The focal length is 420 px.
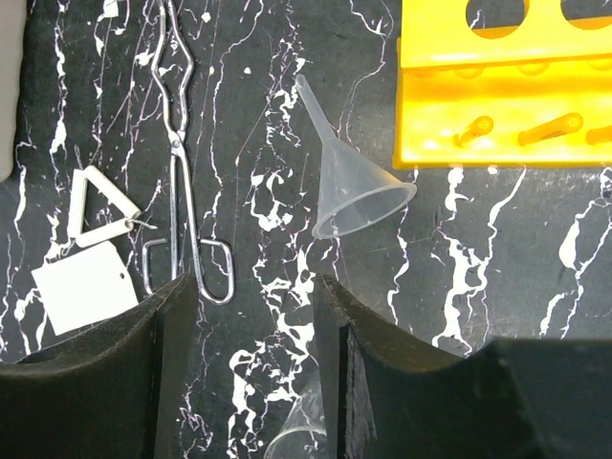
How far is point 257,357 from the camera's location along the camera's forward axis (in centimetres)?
30.3

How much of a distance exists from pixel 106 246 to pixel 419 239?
23.3 centimetres

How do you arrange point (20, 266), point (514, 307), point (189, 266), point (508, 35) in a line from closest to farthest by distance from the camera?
1. point (508, 35)
2. point (514, 307)
3. point (189, 266)
4. point (20, 266)

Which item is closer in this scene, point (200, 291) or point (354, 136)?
point (354, 136)

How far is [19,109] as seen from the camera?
32.8 cm

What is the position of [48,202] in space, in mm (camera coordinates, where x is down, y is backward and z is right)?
(-23, -332, -217)

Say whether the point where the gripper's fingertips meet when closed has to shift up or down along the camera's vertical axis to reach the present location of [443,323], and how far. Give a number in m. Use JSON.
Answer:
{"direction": "down", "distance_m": 0.041}

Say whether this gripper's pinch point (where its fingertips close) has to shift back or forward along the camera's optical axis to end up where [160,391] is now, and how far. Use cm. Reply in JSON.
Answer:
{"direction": "back", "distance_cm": 5.3}

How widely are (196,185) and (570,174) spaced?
23.5 cm

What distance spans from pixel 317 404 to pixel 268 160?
17.7 cm

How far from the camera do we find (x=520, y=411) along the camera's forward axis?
33 millimetres

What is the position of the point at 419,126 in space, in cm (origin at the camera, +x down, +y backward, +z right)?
(-5.9, -24.6, 6.5)

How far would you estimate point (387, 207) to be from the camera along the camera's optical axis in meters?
0.266

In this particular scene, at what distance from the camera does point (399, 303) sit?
27.5 centimetres

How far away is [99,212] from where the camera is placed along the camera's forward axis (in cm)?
32.0

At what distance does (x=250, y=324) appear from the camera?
0.302 m

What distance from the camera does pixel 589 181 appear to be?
243 millimetres

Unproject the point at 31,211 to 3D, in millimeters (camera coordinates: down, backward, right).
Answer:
(-15, -337, -237)

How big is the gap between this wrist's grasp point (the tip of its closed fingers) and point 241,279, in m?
0.155

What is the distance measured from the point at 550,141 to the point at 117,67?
0.292 metres

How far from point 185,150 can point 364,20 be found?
0.147 metres

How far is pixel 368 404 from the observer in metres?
0.066

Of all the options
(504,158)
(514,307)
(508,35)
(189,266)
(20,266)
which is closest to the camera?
(508,35)

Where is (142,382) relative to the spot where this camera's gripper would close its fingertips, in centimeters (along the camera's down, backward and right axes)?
(1.3, 6.5, -1.4)

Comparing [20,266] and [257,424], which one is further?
[20,266]

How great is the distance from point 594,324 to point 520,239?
0.063m

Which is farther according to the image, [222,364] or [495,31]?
[222,364]
